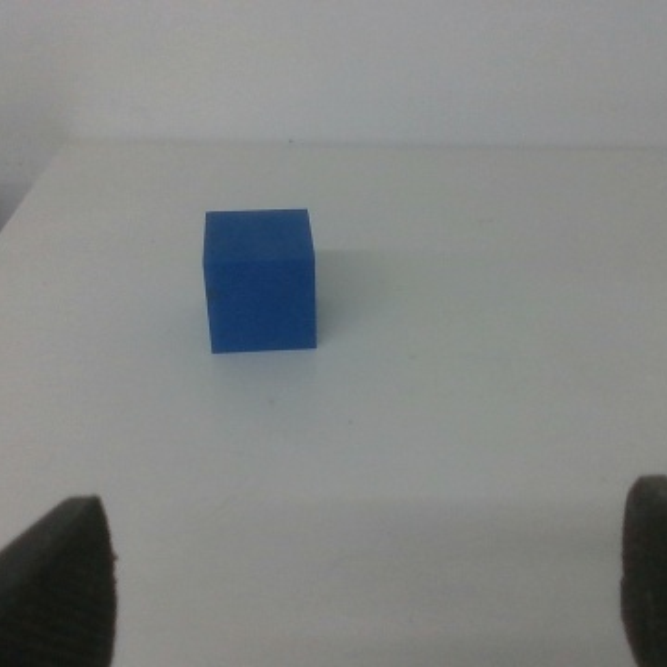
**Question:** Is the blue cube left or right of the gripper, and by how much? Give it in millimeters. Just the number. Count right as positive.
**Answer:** -44

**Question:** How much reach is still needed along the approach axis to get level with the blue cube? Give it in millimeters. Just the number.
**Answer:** 269

